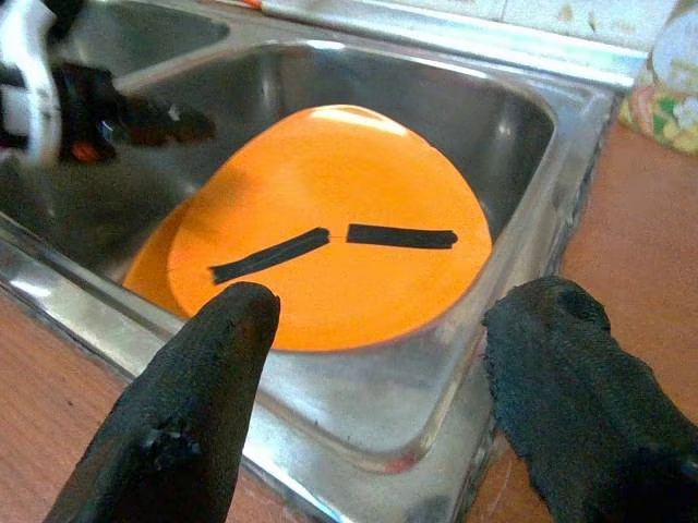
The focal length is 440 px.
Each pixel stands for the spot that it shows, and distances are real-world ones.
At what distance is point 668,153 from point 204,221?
361mm

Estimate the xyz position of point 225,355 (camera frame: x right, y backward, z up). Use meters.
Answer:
(-0.021, -0.075, -0.017)

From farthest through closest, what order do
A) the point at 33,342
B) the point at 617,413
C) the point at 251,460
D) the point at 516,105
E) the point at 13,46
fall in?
the point at 516,105 → the point at 13,46 → the point at 33,342 → the point at 251,460 → the point at 617,413

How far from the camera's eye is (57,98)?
24.4cm

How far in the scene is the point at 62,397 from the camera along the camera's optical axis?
17.1 centimetres

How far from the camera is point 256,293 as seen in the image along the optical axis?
3.94 inches

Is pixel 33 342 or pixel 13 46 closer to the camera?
pixel 33 342

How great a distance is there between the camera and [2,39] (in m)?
0.236

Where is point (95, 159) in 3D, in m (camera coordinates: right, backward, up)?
(-0.158, -0.272, 0.061)

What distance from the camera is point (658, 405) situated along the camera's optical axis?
6.1 centimetres

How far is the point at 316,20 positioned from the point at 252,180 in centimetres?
27.7

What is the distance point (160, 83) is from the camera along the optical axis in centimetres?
42.4

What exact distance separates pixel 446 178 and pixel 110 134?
0.784ft

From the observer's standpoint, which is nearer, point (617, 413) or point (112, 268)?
point (617, 413)

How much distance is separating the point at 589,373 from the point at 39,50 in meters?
0.301

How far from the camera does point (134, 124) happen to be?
276 mm

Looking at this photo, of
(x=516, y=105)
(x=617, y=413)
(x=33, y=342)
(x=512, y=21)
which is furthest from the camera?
(x=512, y=21)

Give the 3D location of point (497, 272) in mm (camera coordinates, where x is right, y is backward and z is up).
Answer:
(73, -214, -8)

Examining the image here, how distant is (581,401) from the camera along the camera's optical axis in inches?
2.66

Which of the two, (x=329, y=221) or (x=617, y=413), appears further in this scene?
(x=329, y=221)

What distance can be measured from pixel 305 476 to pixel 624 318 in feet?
0.522

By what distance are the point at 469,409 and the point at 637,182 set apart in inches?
9.14

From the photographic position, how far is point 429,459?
0.461ft
